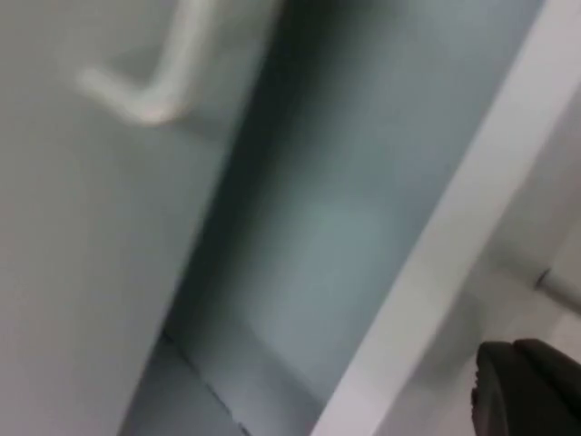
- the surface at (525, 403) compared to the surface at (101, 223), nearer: surface at (525, 403)
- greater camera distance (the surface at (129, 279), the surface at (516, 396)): surface at (129, 279)
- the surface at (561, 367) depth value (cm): 10.3
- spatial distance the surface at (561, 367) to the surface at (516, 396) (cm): 1.6
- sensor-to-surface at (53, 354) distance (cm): 13.1
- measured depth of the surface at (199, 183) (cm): 13.8
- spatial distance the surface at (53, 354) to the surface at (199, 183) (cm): 5.3
